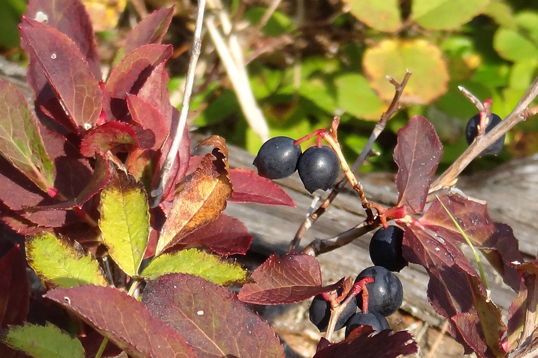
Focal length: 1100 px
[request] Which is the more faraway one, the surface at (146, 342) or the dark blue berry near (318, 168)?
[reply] The dark blue berry near (318, 168).
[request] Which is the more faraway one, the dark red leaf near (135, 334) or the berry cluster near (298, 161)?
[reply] The berry cluster.
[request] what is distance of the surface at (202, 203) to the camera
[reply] 16.8cm.
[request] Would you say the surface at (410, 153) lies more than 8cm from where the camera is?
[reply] Yes.
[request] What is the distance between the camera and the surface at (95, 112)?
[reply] 17.7cm.
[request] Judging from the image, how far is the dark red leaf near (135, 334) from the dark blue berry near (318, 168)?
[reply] 5.6cm.
